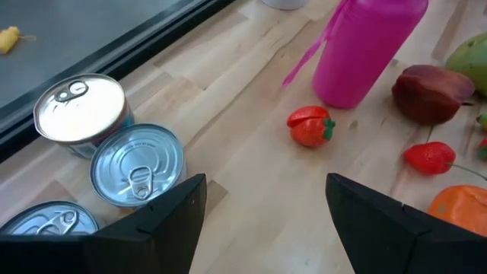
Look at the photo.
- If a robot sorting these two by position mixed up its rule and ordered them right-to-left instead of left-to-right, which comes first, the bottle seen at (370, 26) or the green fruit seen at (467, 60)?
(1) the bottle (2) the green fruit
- (2)
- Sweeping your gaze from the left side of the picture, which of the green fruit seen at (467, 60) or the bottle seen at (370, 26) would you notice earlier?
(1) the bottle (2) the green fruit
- (1)
